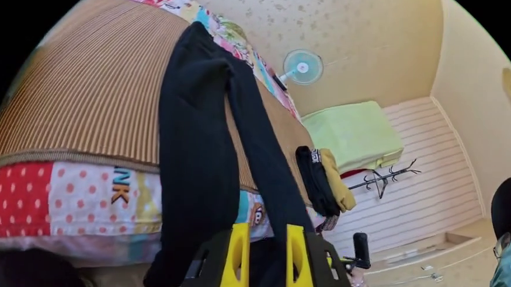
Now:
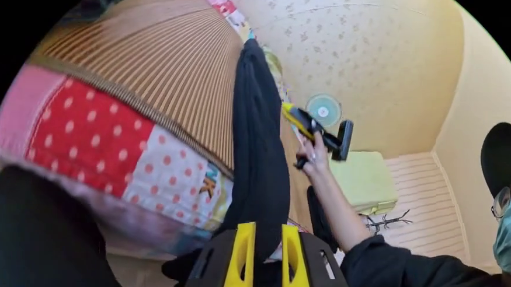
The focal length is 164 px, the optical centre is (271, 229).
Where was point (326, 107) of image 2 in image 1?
[305, 62]
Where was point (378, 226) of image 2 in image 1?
[385, 179]
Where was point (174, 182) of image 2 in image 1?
[82, 204]
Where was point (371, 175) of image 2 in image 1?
[370, 127]
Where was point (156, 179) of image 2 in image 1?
[67, 208]
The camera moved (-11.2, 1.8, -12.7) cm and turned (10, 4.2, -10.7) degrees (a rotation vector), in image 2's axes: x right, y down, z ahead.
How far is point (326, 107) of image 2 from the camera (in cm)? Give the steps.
In image 1: (305, 62)
Lens distortion: too large to triangulate
Estimated depth: about 173.2 cm
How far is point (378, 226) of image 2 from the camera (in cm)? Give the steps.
In image 1: (385, 179)
Lens distortion: too large to triangulate
Estimated depth: about 281.1 cm
